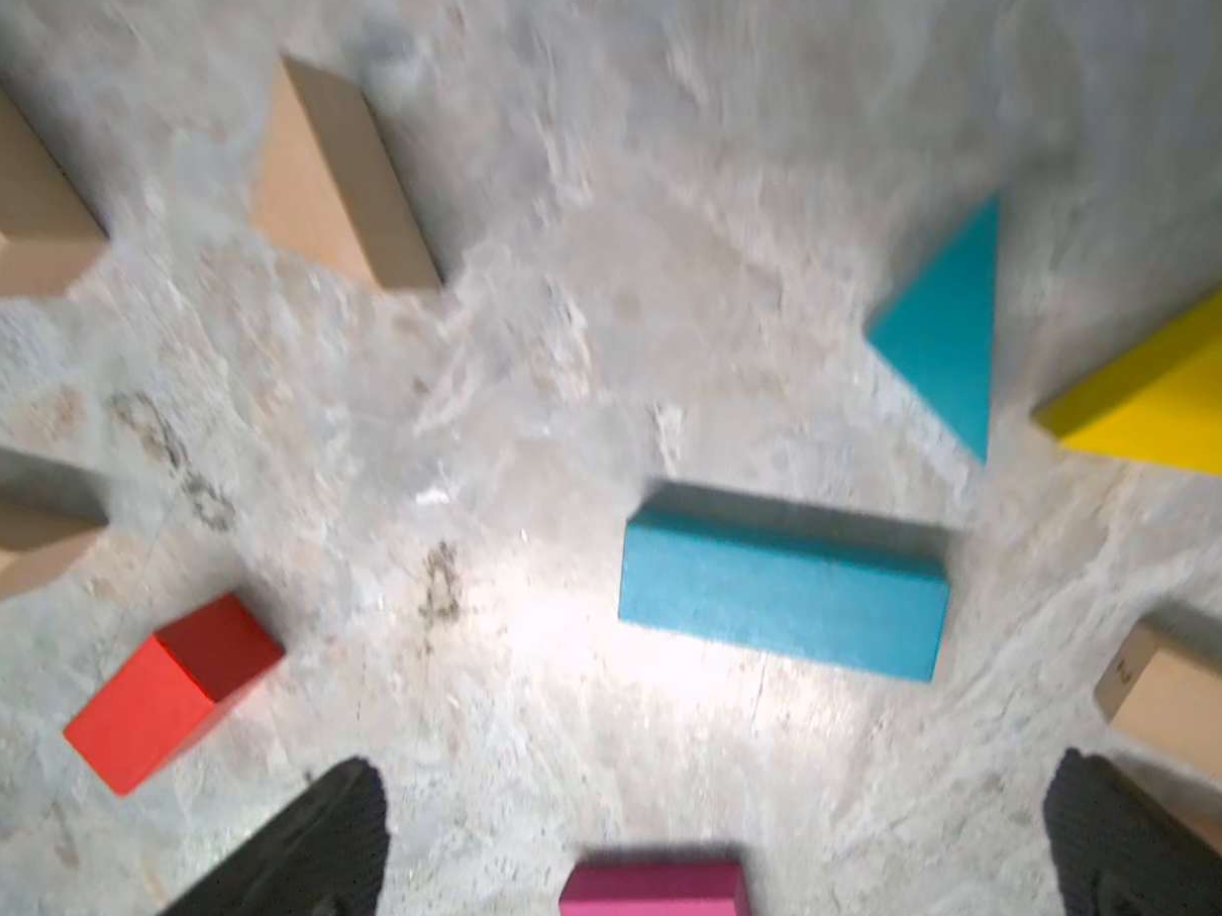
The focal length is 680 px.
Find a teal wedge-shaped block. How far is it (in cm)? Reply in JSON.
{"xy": [931, 334], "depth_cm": 15.7}
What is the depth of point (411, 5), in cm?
18.9
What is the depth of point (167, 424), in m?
0.23
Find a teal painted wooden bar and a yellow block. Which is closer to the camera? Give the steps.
Teal painted wooden bar: pixel (749, 587), depth ≈ 18.9 cm
Yellow block: pixel (1181, 406), depth ≈ 15.1 cm
Compare the depths: 15.1 < 18.9
Closer: yellow block
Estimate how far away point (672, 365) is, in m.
0.20
